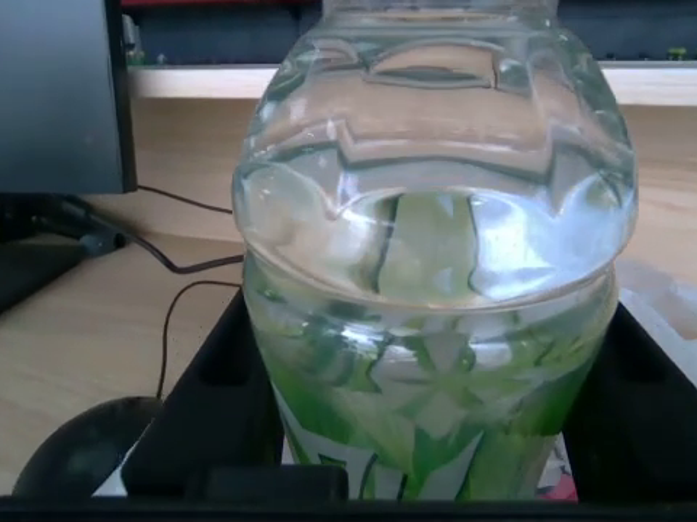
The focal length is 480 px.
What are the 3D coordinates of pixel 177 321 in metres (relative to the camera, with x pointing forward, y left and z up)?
(0.375, 0.131, -0.047)

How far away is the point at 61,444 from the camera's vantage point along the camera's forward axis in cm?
22.5

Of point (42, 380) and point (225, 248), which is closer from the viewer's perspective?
point (42, 380)

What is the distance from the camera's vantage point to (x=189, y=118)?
0.456 metres

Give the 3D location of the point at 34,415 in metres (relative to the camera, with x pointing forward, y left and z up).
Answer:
(0.289, 0.183, -0.090)

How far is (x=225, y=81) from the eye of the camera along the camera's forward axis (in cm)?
32.6

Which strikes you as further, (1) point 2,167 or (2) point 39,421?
(1) point 2,167

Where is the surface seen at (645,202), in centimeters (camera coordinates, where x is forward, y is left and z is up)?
(35.9, -23.2, 4.6)

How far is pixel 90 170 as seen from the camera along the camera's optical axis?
326mm

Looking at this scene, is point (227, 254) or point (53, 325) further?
point (227, 254)

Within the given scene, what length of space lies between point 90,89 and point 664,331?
1.180 ft

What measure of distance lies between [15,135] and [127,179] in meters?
0.079

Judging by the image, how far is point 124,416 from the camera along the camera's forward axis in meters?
0.244

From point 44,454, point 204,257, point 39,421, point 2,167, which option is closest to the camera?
point 44,454

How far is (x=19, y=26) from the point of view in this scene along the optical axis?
0.314m

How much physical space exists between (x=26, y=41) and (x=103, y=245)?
0.708 feet

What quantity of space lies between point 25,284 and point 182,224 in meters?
0.148

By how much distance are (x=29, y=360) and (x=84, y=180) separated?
0.130 meters

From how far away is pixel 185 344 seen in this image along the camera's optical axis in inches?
13.65

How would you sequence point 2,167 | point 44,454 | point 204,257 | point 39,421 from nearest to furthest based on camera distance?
point 44,454
point 39,421
point 2,167
point 204,257

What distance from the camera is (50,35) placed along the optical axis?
1.020 ft

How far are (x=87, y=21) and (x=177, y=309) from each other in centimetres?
20.8

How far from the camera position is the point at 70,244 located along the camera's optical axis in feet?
1.639
